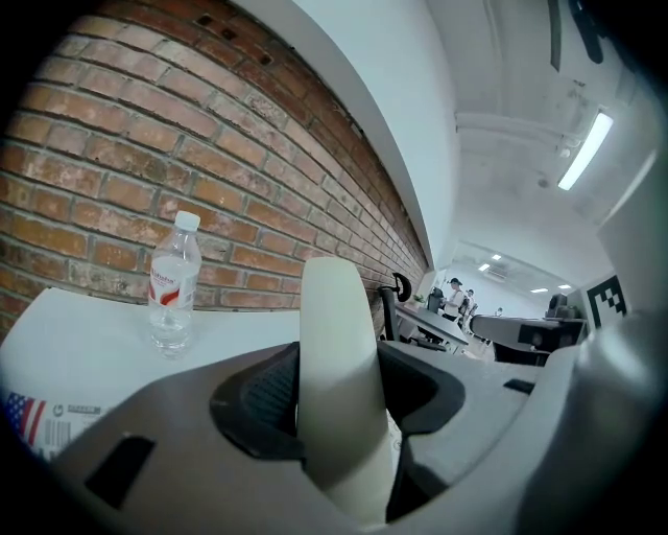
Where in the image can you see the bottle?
(169, 280)

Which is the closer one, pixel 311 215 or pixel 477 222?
pixel 311 215

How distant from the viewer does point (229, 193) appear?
28.9 centimetres

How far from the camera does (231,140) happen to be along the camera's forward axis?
0.802ft

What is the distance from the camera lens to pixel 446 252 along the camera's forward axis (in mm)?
2388

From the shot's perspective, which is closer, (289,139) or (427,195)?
(289,139)

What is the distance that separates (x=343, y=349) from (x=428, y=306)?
119.16 inches

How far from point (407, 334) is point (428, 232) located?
231.0 cm

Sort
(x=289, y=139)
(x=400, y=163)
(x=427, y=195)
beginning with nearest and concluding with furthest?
(x=289, y=139) < (x=400, y=163) < (x=427, y=195)

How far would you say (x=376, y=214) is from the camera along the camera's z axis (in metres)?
0.744

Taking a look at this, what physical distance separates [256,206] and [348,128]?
41.6 centimetres

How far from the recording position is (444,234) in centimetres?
192.3

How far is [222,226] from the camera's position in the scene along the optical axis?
0.995 ft

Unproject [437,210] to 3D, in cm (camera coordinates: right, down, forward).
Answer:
(88.2, -48.5, 117.9)

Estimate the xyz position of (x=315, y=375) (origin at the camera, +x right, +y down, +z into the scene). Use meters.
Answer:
(-0.011, 0.060, 0.076)

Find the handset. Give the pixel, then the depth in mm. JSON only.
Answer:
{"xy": [336, 354], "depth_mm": 80}

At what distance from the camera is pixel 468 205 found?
223.7cm

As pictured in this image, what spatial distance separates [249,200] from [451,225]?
10.041ft

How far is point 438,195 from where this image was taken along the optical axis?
1.078 metres
